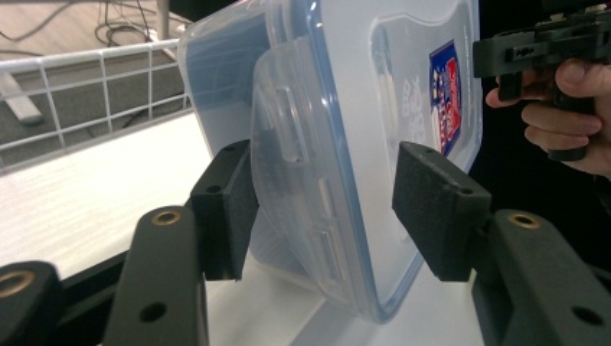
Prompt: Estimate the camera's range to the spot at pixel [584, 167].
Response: Estimated at 24.8 centimetres.

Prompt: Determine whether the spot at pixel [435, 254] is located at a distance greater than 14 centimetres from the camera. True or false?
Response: false

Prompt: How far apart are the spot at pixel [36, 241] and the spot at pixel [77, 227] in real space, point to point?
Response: Roughly 3.5 centimetres in a straight line.

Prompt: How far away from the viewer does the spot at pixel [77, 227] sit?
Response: Depth: 33.8 centimetres.

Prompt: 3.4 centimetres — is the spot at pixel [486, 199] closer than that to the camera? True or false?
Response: false

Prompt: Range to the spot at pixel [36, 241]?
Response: 31.6 centimetres from the camera.

